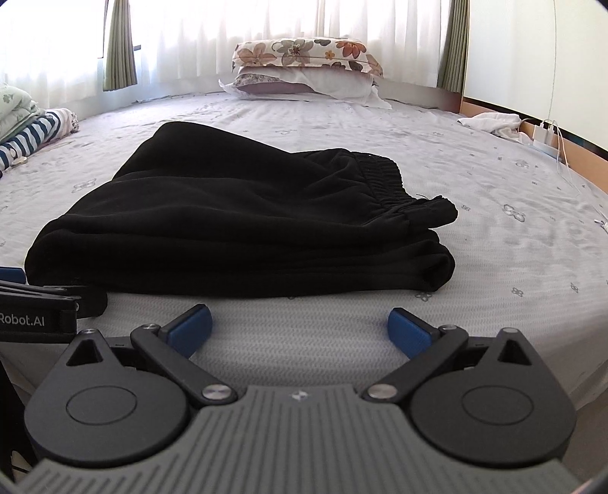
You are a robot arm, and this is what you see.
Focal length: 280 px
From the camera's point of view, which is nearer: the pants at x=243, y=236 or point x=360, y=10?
the pants at x=243, y=236
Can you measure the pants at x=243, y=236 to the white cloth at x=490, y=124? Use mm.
1184mm
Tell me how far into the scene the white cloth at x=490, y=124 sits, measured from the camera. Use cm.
89.8cm
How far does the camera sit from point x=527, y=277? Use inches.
7.1in
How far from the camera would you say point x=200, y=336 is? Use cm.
12.1cm
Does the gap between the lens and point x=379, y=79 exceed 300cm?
no
